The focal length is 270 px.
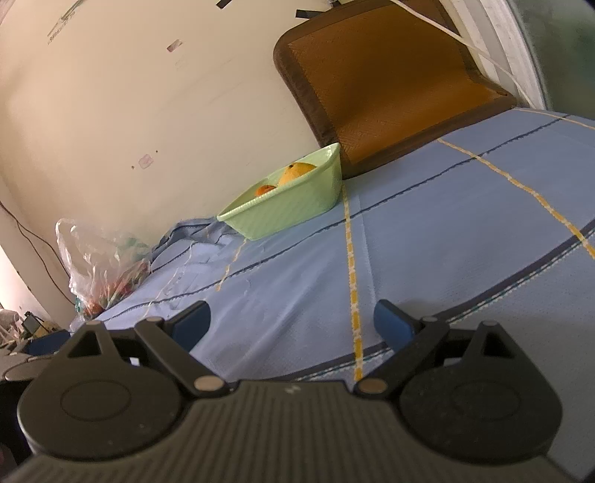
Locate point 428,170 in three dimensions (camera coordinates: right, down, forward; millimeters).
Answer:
(152, -74, 273)

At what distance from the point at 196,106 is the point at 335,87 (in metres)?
0.274

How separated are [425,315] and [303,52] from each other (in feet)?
1.515

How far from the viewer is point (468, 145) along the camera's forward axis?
271 mm

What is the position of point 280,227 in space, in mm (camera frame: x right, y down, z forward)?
(-13, -12, 349)

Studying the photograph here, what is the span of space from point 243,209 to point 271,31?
36.3 cm

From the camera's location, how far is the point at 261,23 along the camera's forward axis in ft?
1.337

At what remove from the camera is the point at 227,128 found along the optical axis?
51.1 centimetres

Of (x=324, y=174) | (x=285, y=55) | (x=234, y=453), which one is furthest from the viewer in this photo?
(x=285, y=55)

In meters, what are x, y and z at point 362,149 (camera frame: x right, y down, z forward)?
(0.130, -0.161, 0.477)

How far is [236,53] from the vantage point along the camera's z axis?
1.436 feet

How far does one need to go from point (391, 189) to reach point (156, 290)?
0.390 meters

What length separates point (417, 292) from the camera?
0.501 feet

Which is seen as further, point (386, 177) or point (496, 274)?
point (386, 177)

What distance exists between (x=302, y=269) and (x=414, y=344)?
17.3 cm

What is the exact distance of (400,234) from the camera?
0.686 feet

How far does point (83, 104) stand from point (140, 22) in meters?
0.243

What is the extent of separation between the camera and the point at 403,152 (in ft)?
1.199

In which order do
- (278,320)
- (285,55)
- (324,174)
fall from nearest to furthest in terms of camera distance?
(278,320) < (324,174) < (285,55)

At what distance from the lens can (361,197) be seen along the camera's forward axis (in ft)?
1.021

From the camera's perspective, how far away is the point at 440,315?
0.424ft

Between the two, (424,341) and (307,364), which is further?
(307,364)

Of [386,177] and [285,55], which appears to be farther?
[285,55]
